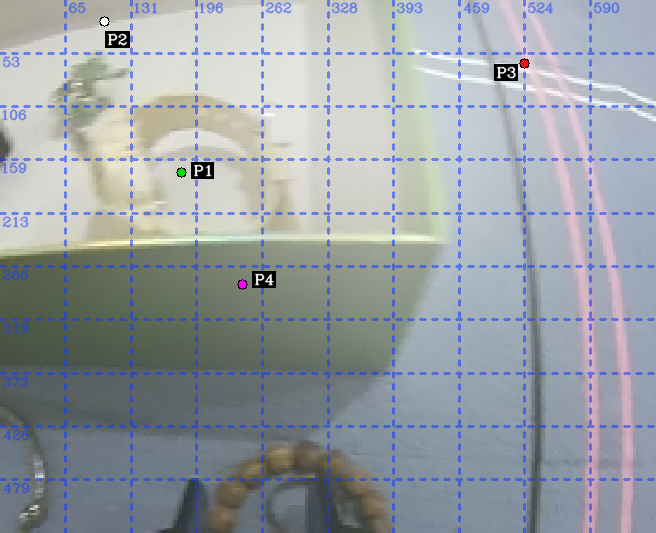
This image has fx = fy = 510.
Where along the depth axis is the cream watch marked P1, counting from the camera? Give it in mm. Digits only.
188

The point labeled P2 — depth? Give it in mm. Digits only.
239

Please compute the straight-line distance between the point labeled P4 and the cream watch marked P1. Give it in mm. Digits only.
102

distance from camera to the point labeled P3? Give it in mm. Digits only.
229

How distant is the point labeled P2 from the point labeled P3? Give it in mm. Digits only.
216

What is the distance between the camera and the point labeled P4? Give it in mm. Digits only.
101

